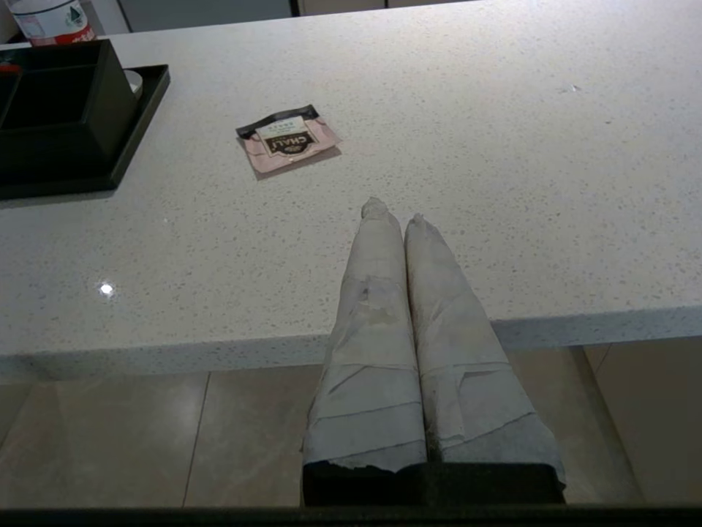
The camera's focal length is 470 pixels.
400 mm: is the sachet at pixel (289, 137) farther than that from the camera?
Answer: Yes.
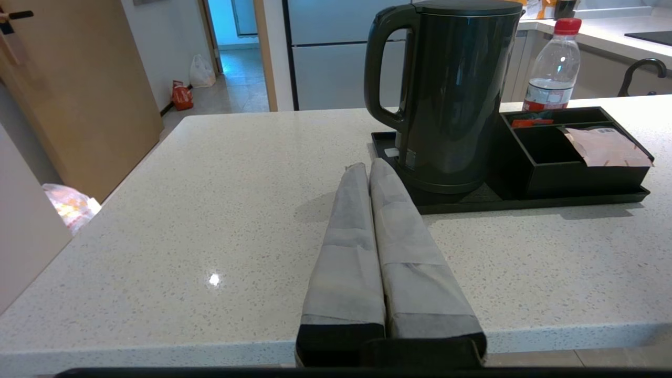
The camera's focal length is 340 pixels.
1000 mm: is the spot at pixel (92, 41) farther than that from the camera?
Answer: Yes.
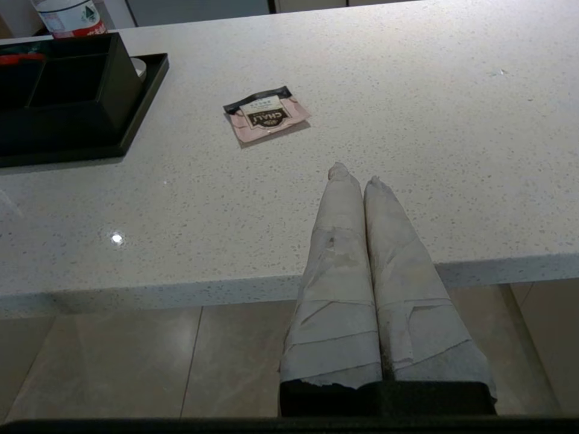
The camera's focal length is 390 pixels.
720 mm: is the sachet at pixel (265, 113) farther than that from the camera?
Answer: No.
